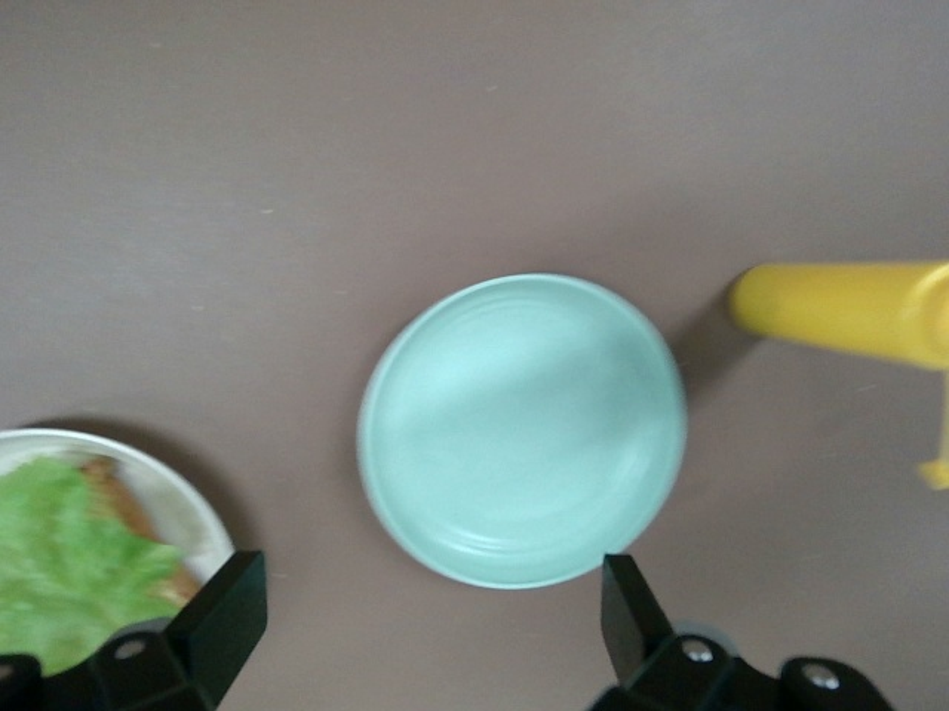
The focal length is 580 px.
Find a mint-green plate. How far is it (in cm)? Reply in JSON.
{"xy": [522, 418], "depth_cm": 36.8}
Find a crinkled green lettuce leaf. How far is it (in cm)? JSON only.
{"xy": [80, 578], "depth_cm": 31.3}
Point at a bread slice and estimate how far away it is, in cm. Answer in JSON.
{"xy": [113, 495], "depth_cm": 32.4}
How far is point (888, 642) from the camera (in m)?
0.46
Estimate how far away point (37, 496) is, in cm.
30.6
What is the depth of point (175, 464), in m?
0.35
